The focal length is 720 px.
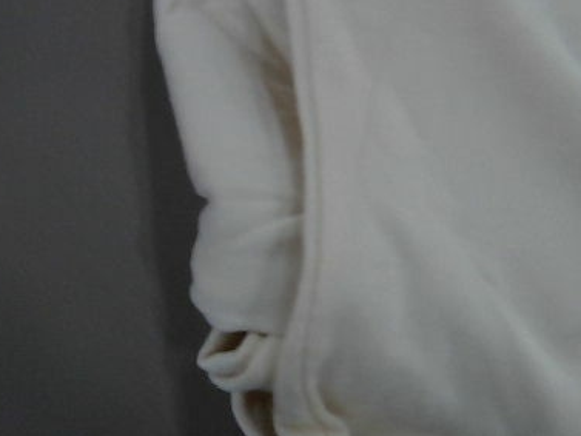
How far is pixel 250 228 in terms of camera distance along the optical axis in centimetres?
16.4

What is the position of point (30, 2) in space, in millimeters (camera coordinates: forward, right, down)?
(180, -68, -57)

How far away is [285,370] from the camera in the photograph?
0.528 feet

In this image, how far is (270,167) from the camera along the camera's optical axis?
16.8 centimetres

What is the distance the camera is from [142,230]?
0.18 meters

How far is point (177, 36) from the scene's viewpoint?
0.569ft

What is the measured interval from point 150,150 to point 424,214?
0.07 meters

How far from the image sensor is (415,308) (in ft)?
0.55

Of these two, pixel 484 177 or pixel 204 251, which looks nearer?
pixel 204 251

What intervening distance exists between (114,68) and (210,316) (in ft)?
0.23

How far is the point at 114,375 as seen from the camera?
0.569ft

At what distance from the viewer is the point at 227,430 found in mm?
172

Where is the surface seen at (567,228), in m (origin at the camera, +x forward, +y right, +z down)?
(0.186, 0.069, 0.002)

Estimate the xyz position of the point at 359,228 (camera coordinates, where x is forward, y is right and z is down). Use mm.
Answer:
(168, 16, 2)

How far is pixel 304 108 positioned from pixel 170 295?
5.6 centimetres

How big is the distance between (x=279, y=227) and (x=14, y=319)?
0.229ft

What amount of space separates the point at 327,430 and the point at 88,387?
0.189 feet

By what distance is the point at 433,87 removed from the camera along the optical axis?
186 mm

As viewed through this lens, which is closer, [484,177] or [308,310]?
[308,310]

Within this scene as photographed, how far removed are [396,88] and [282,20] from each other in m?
0.03
